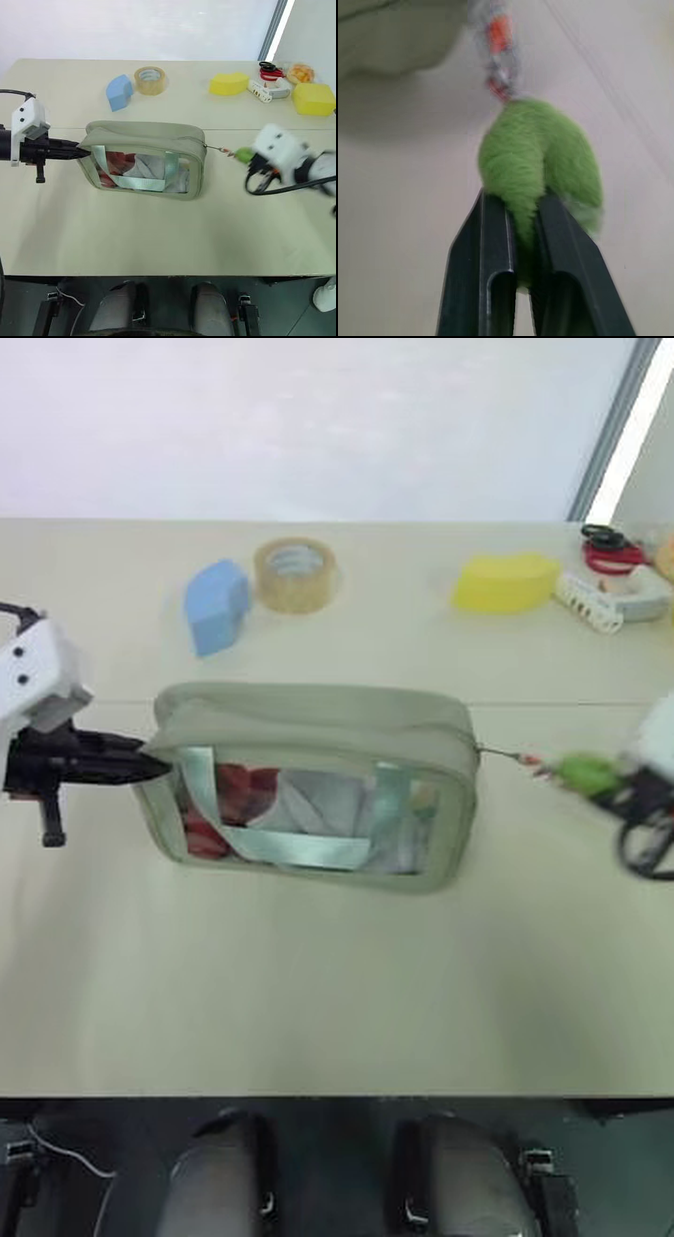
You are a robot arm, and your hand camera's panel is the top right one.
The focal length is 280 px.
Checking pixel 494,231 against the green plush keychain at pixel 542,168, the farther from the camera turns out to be the green plush keychain at pixel 542,168.
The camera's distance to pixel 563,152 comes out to 3.7in.
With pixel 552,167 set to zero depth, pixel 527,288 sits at -0.9in.
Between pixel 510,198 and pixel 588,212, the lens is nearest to pixel 510,198.
